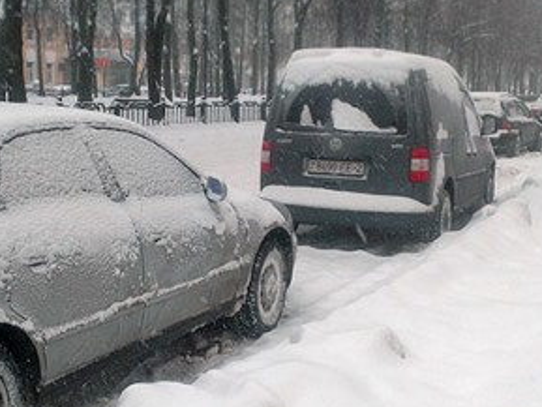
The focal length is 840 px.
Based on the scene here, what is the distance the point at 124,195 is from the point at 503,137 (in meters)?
16.9

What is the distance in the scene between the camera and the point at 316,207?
7.98 meters

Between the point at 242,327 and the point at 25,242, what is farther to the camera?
the point at 242,327

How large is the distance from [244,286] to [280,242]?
0.61m

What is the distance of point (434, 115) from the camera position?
8104 mm

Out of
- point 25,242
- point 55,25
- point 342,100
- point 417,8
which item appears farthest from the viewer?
point 55,25

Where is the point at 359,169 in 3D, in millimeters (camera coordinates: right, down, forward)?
(826, -319, 7930)

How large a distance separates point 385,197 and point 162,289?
3.96 meters

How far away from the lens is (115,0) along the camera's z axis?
53449mm

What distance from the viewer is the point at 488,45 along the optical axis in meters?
53.2

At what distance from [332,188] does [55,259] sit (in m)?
4.70

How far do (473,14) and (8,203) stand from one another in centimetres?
4514

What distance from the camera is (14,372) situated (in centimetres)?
341

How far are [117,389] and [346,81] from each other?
425cm

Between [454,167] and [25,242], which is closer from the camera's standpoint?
[25,242]

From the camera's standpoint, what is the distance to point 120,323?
13.2ft

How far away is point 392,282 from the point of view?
5.98 metres

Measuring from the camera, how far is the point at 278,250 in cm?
573

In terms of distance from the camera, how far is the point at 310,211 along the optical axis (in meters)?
8.02

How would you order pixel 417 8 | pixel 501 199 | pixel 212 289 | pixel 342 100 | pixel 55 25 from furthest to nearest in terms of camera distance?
pixel 55 25
pixel 417 8
pixel 501 199
pixel 342 100
pixel 212 289

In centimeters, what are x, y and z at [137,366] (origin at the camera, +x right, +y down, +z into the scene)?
(-77, 94, 482)

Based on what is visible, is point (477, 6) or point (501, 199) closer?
point (501, 199)

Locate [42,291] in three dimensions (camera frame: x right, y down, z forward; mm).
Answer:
(-955, 368, 3474)
